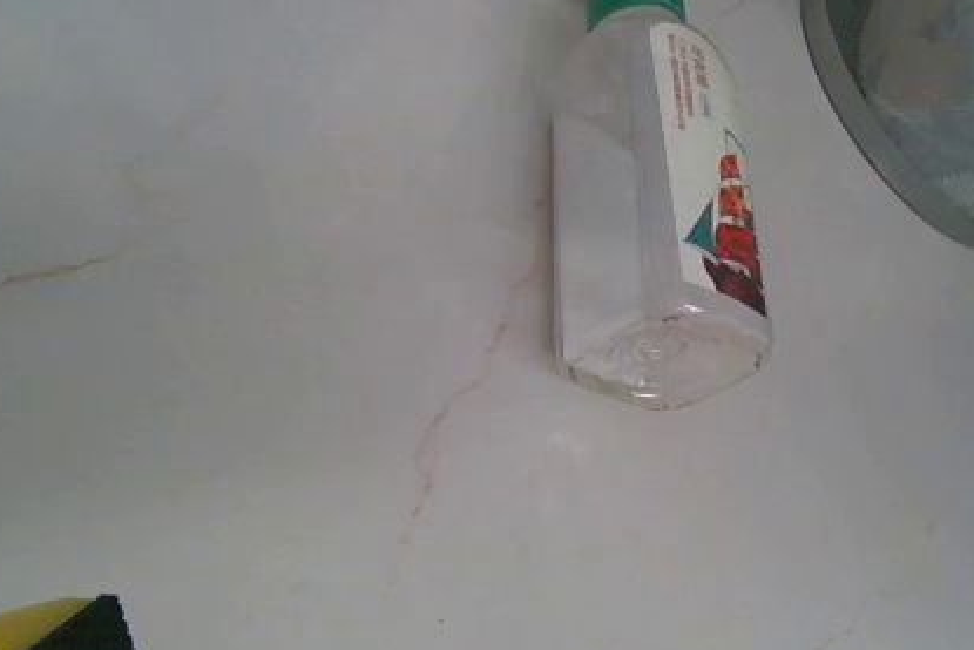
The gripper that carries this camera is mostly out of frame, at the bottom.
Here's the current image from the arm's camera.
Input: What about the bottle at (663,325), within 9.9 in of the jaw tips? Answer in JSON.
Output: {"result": true}
